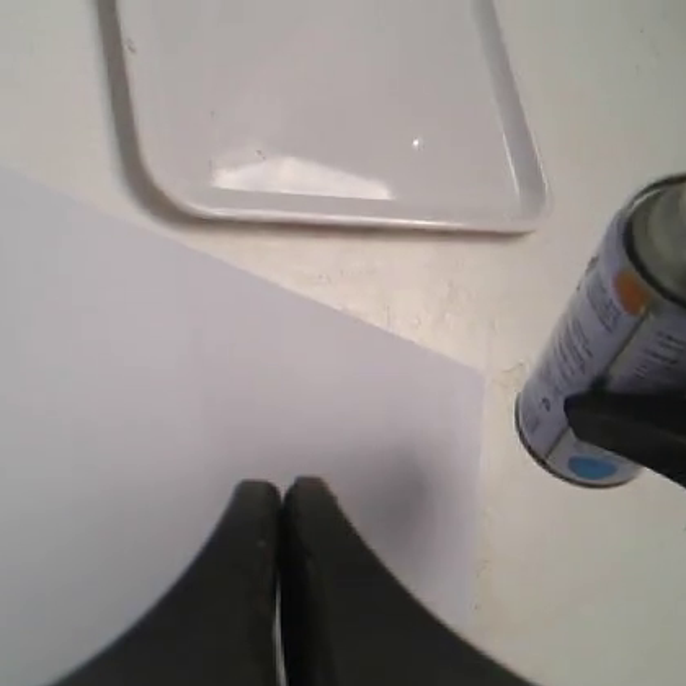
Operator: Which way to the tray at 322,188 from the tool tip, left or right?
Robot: right
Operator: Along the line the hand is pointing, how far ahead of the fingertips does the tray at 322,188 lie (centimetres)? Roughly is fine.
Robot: 33 cm
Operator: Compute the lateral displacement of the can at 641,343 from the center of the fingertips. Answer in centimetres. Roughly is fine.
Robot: 11 cm to the right
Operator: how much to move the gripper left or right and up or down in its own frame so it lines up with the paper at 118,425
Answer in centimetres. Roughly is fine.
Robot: 7 cm to the left, 7 cm down
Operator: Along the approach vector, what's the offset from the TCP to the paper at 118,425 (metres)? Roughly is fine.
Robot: 0.20 m
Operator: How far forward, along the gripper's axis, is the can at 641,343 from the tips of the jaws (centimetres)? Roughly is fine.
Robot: 13 cm
